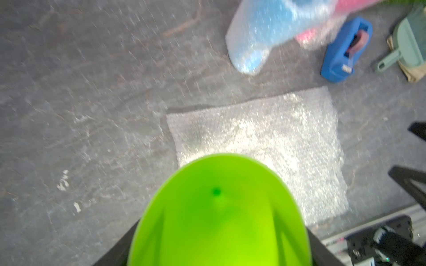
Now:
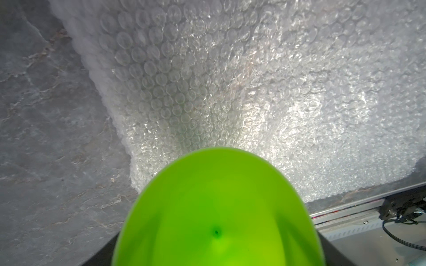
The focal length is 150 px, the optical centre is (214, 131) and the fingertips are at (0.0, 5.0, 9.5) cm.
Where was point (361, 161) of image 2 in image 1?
[310, 197]
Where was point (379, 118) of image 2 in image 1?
[304, 169]
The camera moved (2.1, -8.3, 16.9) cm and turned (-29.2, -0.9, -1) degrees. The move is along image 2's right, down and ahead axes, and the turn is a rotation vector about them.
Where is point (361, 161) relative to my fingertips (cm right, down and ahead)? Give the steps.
In image 1: (310, 197)
Lens distortion: small
With the camera's turn undone = (310, 197) rotated by (29.2, 0.9, 1) degrees = (305, 118)
Shift in x = 305 - 361 = -56 px
Pixels from centre = 305 - 214 = 91 px
Depth = (focal length * move right - pixels from centre * move ahead) / shift = (150 * 2.1 - 91 * 16.9) / (-56) = (315 - 1537.9) / (-56) = -1222.9 / (-56) = 21.8 cm
Right of the camera ≈ 21.6 cm
Down from the camera ≈ 4.2 cm
Offset = (right, down, depth) - fingertips = (21.6, 4.2, 21.8) - (0.0, 5.0, 9.5) = (21.6, -0.8, 12.3) cm
Between the fingers? no
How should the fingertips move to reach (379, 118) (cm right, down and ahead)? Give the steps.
In image 1: (304, 169)
Lens distortion: small
With the camera's turn undone = (304, 169) rotated by (29.2, 0.9, 1) degrees = (307, 92)
Shift in x = 307 - 379 = -72 px
Pixels from centre = 307 - 214 = 93 px
Depth = (focal length * move right - pixels from centre * move ahead) / shift = (150 * 2.1 - 93 * 16.9) / (-72) = (315 - 1571.7) / (-72) = -1256.7 / (-72) = 17.5 cm
Right of the camera ≈ 19.5 cm
Down from the camera ≈ -1.4 cm
Offset = (right, down, depth) - fingertips = (19.5, -1.4, 17.5) - (0.0, 5.0, 9.5) = (19.5, -6.4, 8.0) cm
Between the fingers? no
